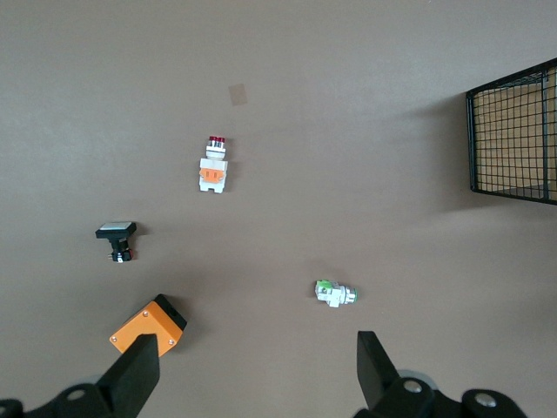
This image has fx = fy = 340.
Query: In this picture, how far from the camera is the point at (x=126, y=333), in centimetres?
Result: Roughly 50.8 cm.
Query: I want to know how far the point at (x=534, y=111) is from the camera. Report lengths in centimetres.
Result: 51.0 cm, roughly.
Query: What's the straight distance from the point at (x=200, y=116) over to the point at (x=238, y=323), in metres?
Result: About 0.349 m apart.
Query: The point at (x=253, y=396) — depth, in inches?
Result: Approximately 23.9 in.
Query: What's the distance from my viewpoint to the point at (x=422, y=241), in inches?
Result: Somewhere near 22.1 in.
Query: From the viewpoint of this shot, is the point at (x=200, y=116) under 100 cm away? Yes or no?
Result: Yes.
